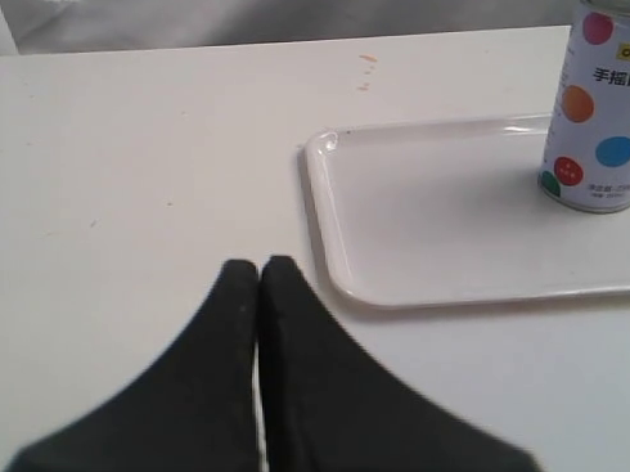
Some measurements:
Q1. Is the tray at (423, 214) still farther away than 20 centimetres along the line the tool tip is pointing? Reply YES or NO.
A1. YES

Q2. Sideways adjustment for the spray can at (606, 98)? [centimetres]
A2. 20.9 centimetres right

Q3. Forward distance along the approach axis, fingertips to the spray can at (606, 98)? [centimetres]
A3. 26.8 centimetres

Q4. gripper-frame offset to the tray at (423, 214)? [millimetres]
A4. 114 millimetres right, 113 millimetres down, 287 millimetres forward

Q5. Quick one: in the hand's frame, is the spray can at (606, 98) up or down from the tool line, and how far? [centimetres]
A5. 2.8 centimetres down

